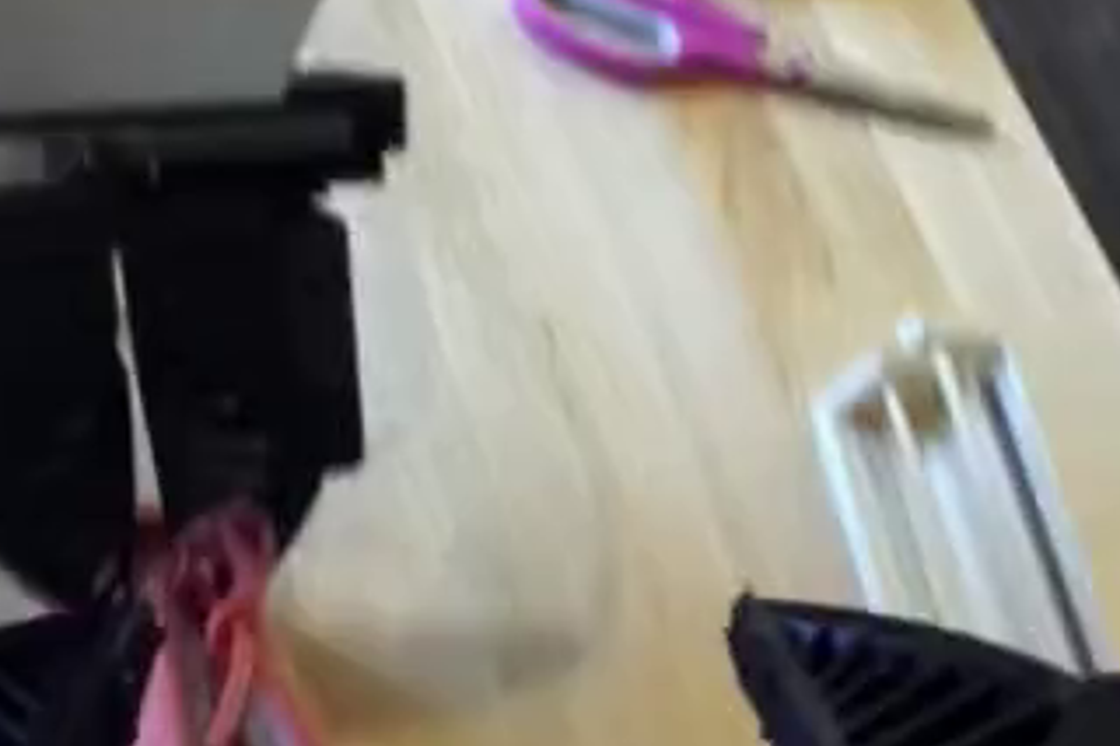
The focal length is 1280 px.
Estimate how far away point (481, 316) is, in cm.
43.7
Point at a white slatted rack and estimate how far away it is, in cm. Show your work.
Location: (946, 453)
Endpoints: (844, 543), (1047, 478)
Size in pixels = √((1047 - 844)² + (543 - 478)²) = 213 px
Physical size ≈ 6.6 cm
Depth = focal length × physical size / size in pixels = 1280 × 6.6 / 213 = 39.7 cm
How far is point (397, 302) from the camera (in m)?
0.431
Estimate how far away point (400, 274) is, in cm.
43.6
